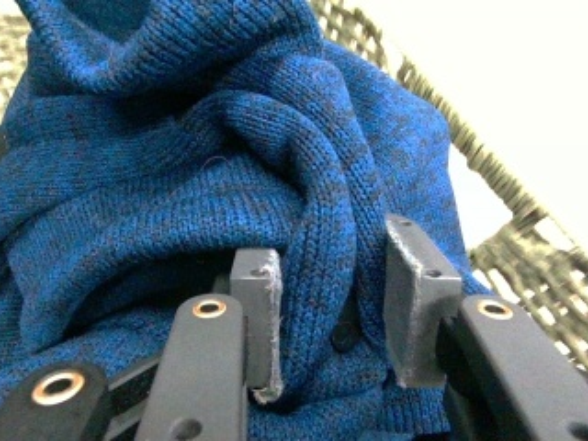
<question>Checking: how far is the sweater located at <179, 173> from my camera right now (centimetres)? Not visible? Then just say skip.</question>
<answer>9.5 centimeters</answer>
